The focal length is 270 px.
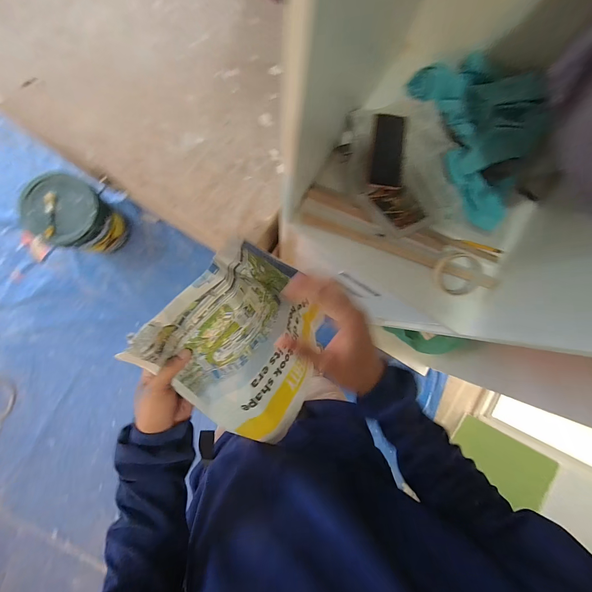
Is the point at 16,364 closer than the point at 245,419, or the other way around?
the point at 245,419

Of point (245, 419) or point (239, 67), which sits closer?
point (245, 419)

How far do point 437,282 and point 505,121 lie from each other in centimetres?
33.0

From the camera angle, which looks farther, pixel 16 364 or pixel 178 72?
pixel 16 364

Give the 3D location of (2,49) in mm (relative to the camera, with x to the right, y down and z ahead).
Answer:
(-786, -661, 735)

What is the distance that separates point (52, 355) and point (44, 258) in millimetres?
507

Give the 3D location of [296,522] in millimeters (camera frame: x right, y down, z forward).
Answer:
(0, 234, 283)

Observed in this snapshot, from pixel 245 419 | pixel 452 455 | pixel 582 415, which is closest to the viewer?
pixel 452 455

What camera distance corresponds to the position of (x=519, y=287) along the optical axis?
614 millimetres

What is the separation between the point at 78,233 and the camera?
3.742ft

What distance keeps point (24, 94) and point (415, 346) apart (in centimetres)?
159.1

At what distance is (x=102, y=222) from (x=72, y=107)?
566mm

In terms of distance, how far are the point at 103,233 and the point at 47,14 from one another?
0.704m

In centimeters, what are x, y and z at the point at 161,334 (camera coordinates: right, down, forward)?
(-15.4, 4.3, 31.3)

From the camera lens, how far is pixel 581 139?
282 mm

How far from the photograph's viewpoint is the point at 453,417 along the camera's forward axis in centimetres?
153.6

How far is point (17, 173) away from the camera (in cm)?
143.0

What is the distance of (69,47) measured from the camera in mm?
743

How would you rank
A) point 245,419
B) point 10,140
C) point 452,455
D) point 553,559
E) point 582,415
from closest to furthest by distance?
point 553,559 → point 452,455 → point 245,419 → point 582,415 → point 10,140

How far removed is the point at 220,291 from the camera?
0.324m

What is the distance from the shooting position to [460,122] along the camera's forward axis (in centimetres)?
57.0

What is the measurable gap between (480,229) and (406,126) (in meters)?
0.280

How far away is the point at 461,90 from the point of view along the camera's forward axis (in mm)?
567
